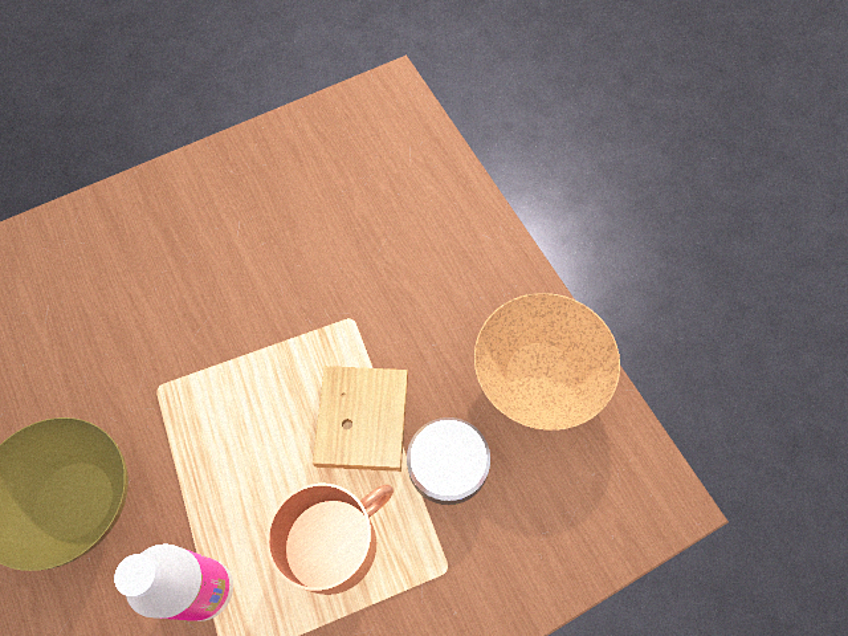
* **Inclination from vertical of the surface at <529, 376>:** 90 deg
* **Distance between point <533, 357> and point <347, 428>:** 22 centimeters
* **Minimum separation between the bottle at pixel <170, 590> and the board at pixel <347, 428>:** 13 centimeters
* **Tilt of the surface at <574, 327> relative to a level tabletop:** 52 deg
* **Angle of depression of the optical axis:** 66 deg
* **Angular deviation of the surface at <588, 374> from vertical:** 41 deg
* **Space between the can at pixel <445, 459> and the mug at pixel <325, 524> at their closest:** 2 centimeters
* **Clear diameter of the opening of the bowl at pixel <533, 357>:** 15 centimeters
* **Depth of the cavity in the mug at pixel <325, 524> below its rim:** 8 centimeters
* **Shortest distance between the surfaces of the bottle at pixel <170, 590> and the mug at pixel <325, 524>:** 5 centimeters
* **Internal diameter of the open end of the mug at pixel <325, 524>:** 9 centimeters
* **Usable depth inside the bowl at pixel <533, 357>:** 5 centimeters
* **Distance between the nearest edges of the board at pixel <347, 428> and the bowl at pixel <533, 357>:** 8 centimeters
